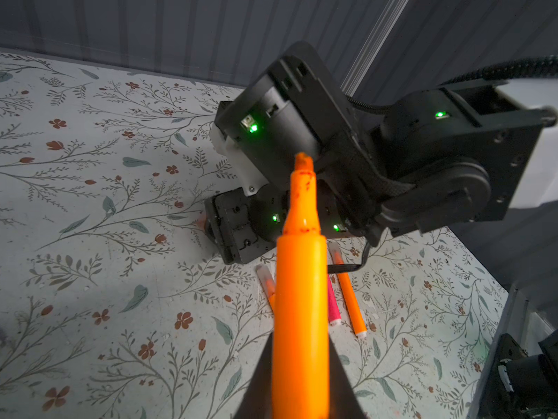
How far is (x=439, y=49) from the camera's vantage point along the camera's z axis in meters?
0.593

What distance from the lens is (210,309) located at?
260mm

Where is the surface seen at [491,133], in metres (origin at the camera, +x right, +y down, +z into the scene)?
(0.103, -0.034, 0.106)

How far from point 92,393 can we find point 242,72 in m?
0.620

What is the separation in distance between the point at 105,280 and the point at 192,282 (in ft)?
0.256

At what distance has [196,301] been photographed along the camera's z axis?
260 millimetres

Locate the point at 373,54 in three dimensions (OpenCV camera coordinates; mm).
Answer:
(306, -465, 733)

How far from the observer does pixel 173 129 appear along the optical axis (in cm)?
40.6

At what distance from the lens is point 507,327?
439 millimetres

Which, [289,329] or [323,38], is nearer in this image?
[289,329]

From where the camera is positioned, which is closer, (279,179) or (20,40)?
(279,179)

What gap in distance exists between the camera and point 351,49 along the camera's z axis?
2.359 ft

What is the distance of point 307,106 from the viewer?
12.8 centimetres

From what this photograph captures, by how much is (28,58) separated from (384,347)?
64.0 centimetres

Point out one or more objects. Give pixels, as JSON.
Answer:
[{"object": "orange pen", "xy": [300, 283]}]

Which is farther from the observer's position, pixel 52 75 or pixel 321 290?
pixel 52 75

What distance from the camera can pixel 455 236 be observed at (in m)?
0.578

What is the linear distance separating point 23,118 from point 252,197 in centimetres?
31.0
